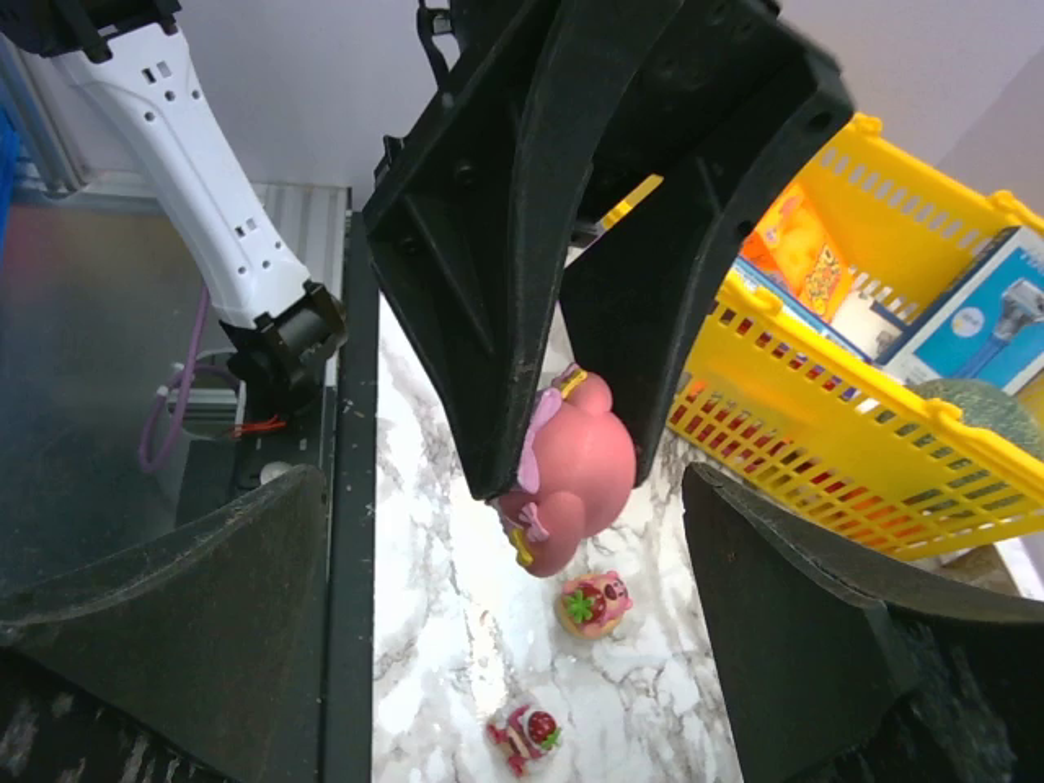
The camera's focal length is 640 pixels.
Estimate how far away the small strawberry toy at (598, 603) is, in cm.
54.2
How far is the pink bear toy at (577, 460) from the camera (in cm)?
17.7
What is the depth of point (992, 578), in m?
0.59
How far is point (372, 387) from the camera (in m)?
0.64
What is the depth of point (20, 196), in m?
0.67
